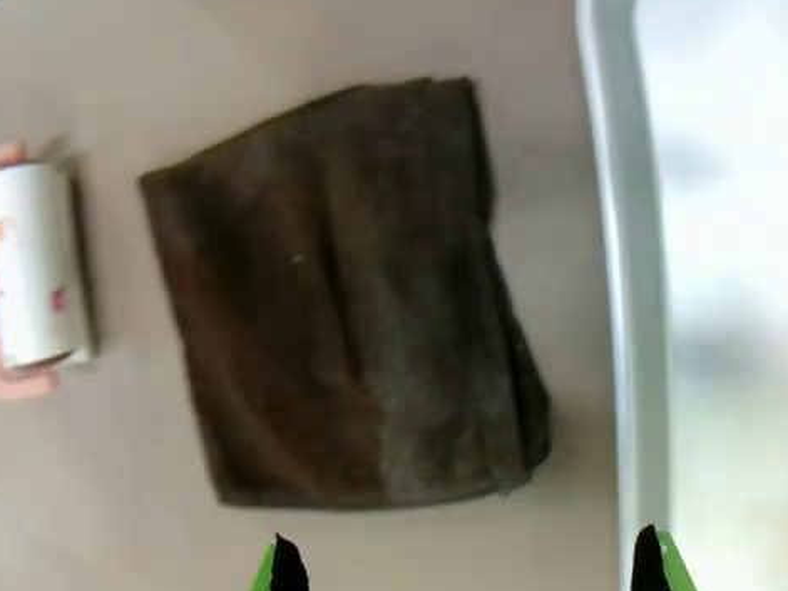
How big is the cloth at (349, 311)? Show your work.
True size: about 17.1 cm
Endpoints: (299, 106), (397, 508)
Apparent size = sqrt((397 - 299)^2 + (508 - 106)^2) = 414 px
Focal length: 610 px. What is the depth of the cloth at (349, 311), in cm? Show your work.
Distance = focal length * true size / apparent size = 610 * 17.1 / 414 = 25.2 cm
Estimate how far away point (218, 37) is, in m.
0.24
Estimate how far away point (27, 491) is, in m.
0.39
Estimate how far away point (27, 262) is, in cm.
25.5
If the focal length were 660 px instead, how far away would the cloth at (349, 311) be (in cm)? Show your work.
Distance = focal length * true size / apparent size = 660 * 17.1 / 414 = 27.3 cm
